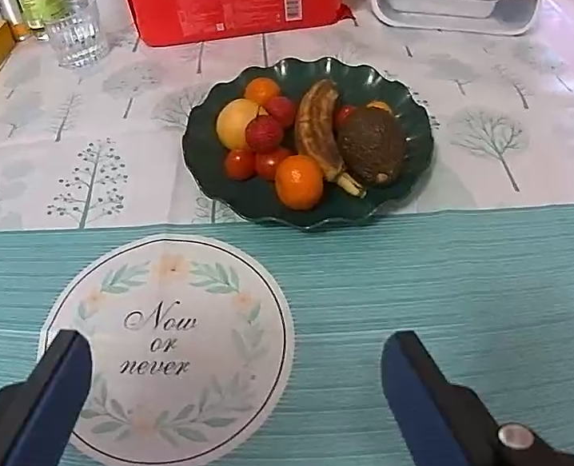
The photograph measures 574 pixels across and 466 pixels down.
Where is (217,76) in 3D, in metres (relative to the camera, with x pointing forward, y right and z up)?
(0.571, -0.083, 0.191)

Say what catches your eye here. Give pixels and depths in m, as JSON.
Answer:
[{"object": "banana", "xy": [316, 133], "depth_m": 0.431}, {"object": "dark green scalloped plate", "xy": [415, 133], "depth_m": 0.459}, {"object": "avocado", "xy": [371, 147], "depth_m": 0.407}, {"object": "yellow fruit", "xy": [237, 123], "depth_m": 0.443}]

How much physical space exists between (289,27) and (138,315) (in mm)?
448

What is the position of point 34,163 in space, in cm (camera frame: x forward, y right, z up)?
(49.4, -28.2, 7.7)

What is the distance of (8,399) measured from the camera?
8.9cm

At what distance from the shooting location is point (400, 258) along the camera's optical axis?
1.302ft

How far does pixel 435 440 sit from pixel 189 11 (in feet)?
1.997

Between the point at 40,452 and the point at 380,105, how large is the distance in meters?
0.447

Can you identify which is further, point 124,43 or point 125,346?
point 124,43

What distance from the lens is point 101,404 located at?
1.072 feet

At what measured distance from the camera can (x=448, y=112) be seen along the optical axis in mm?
507

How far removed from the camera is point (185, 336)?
36.1 cm

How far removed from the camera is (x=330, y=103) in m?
0.471

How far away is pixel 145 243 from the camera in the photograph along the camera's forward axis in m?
0.418

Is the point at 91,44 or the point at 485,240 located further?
the point at 91,44

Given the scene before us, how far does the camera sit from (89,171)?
0.479m

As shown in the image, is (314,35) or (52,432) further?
(314,35)

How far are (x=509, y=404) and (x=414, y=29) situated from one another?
0.509m
